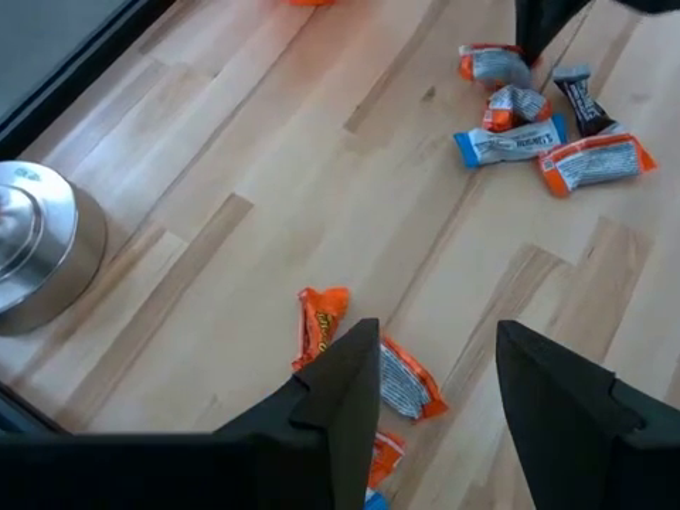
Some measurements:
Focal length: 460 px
1. Along the line the hand is pointing, how far ahead of the fingertips does the orange wrapper at (388, 445) lie? No need to be exact.
14 cm.
2. which direction should the robot hand go, and how much, to face the orange wrapper at (388, 445) straight on
No need to be exact.
Left: 2 cm, down: 15 cm.
